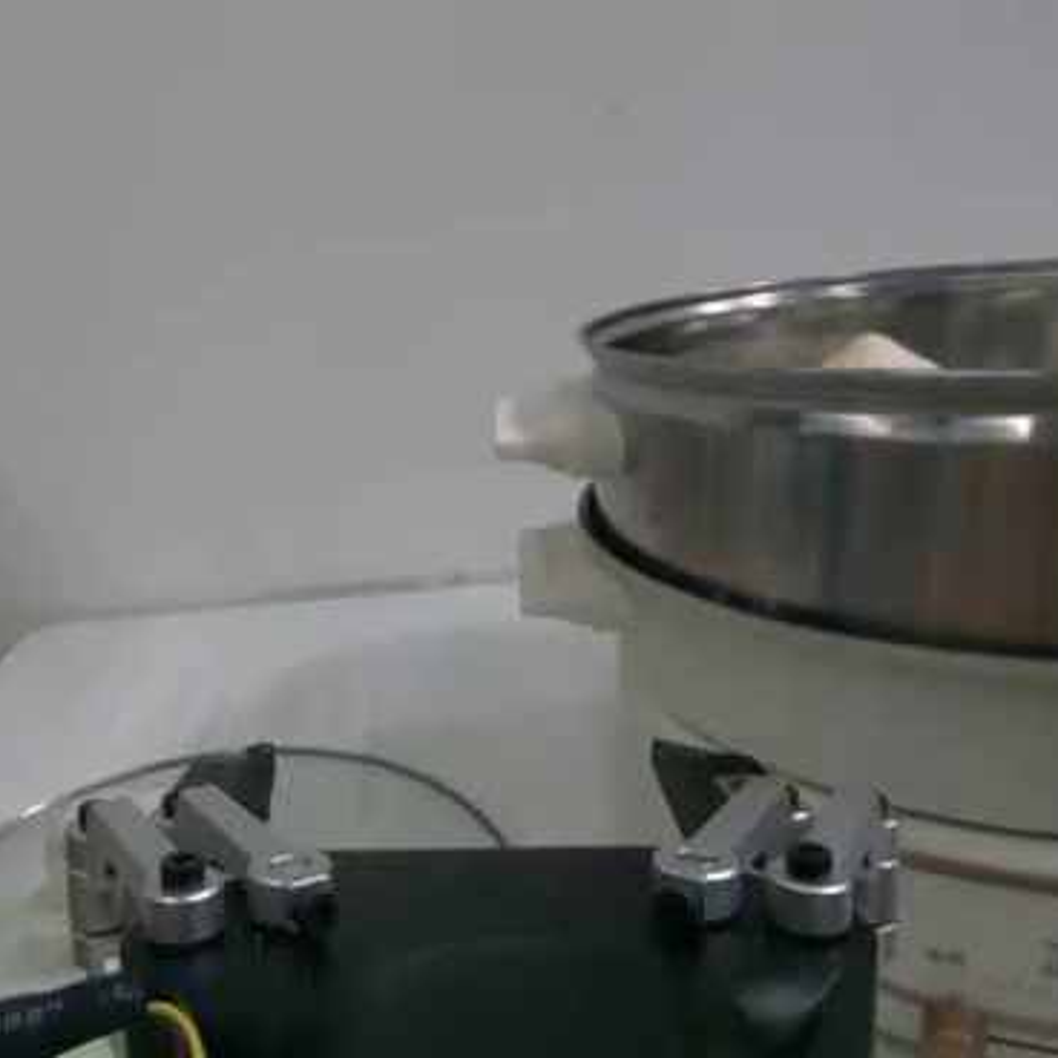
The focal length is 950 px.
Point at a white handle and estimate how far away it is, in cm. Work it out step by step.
Location: (559, 426)
Opposite edges: (495, 426), (622, 426)
Size in pixels = 622 - 495 = 127 px
Actual size ≈ 4.8 cm
Depth = focal length × actual size / size in pixels = 950 × 4.8 / 127 = 35.9 cm
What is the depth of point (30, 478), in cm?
71.4
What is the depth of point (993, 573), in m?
0.24
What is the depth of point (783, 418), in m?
0.26
